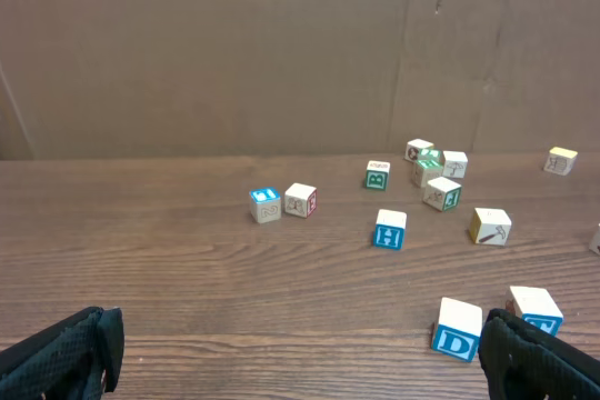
I want to touch the lettered cube located at (458,328). How should I move, in my own frame? A rough figure will do.
0.12 meters to the right, 0.13 meters down, 0.12 meters forward
How much reach is still needed along the approach axis to get level with the pale wooden alphabet cube located at (532,306)? A rough figure will do.
0.14 meters
Does the end effector have to travel left to line up with the pale wooden alphabet cube located at (532,306)? Yes or no?
no
